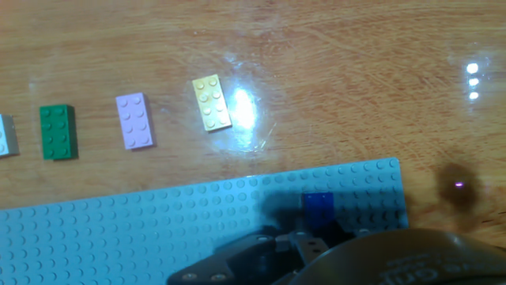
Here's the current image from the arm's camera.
**Sorting the blue Lego block at <319, 201> and the purple block at <132, 110> by pixel x in ascending order, which comes first, the blue Lego block at <319, 201> or the purple block at <132, 110>?**
the purple block

**Would a block dropped immediately to the image-right of the purple block at <132, 110> crowd the space between the purple block at <132, 110> and the blue Lego block at <319, 201>?**
yes

